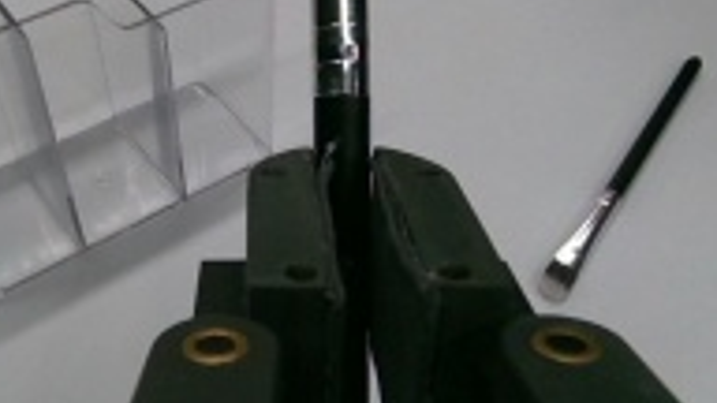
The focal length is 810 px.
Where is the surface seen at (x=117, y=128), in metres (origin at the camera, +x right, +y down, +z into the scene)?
(-0.077, -0.023, 0.251)

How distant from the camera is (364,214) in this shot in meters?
0.09

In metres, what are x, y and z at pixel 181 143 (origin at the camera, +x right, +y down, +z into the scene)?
(-0.062, -0.020, 0.276)

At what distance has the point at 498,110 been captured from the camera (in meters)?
0.34

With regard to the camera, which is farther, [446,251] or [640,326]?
[640,326]

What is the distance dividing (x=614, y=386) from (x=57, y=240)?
9.21 inches

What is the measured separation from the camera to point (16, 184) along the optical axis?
239mm

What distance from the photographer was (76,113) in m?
0.24

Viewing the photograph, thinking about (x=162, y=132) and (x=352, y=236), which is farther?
(x=162, y=132)

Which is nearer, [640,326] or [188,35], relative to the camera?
[188,35]

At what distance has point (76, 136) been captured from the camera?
0.793 feet

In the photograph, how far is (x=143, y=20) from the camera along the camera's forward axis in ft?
0.76

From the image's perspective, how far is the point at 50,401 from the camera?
243 millimetres

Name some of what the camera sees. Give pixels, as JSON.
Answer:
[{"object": "clear box", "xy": [28, 76]}]

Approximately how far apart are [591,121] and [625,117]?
0.59 inches

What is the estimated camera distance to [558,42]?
14.92 inches
